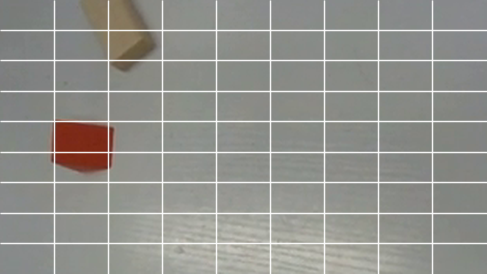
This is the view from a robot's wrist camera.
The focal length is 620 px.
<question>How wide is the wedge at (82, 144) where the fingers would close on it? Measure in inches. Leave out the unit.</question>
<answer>1.5</answer>
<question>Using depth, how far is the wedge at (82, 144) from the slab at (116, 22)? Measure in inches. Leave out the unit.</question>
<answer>3.3</answer>
